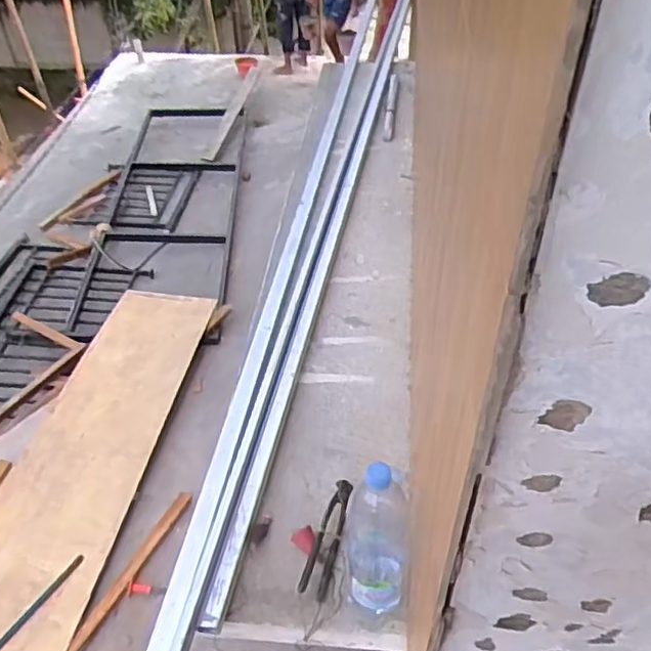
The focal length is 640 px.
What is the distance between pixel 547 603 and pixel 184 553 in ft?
2.205

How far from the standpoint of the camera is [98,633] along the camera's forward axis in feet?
8.344

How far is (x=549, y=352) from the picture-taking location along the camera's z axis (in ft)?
1.188

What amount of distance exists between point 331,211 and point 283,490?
2.949 feet

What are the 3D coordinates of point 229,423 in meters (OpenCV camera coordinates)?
(-0.192, 0.196, 1.275)

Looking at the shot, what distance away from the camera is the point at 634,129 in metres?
0.271

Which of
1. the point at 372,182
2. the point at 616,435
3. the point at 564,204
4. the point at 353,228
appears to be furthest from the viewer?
the point at 372,182

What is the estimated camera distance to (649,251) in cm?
31.2

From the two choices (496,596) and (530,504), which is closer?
(530,504)

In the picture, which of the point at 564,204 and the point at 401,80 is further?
the point at 401,80

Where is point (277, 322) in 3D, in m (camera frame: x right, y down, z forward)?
(-0.111, -0.006, 1.496)

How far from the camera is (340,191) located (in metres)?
1.877

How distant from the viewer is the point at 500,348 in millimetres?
346

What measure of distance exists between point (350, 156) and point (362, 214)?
0.967 ft

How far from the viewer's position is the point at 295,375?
1.374m

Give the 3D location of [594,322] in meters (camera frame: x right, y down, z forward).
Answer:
(0.146, -0.001, 0.344)

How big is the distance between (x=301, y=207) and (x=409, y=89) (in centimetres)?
88.5

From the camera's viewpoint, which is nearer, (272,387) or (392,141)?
(272,387)

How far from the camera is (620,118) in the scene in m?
0.269

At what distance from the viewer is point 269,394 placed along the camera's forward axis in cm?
133.5

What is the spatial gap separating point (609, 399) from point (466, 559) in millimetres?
216

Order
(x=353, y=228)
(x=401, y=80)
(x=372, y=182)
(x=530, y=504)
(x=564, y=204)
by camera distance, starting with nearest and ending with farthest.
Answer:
(x=564, y=204), (x=530, y=504), (x=353, y=228), (x=372, y=182), (x=401, y=80)

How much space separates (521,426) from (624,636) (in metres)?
0.344
